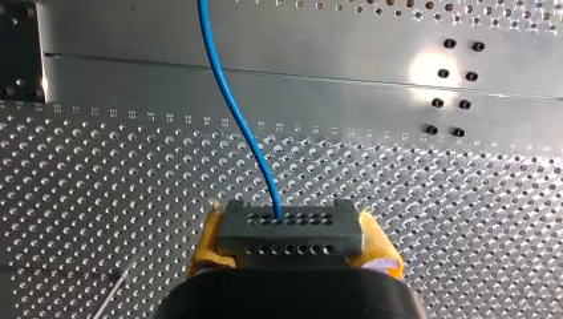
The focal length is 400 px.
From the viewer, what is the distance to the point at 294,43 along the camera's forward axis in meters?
0.411

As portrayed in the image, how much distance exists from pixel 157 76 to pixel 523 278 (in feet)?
1.636

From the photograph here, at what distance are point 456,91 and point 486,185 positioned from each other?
0.118 meters

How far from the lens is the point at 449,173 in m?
0.457

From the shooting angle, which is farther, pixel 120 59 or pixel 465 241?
pixel 465 241

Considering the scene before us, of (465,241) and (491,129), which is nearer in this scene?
(491,129)

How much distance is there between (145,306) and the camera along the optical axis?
20.04 inches

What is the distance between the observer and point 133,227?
1.556 ft

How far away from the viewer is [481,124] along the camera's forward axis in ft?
1.441

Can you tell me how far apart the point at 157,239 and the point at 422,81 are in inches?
13.84

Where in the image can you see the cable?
(233, 112)

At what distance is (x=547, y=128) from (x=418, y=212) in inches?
6.49

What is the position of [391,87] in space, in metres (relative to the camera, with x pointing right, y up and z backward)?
(0.115, 0.089, -0.426)

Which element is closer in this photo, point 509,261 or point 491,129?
point 491,129

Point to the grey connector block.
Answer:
(292, 221)

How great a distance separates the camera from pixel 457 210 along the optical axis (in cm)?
47.1

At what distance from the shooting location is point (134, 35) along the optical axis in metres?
0.408

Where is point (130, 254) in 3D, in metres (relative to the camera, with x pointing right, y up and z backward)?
(-0.184, -0.101, -0.486)

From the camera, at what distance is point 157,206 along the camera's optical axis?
18.35 inches
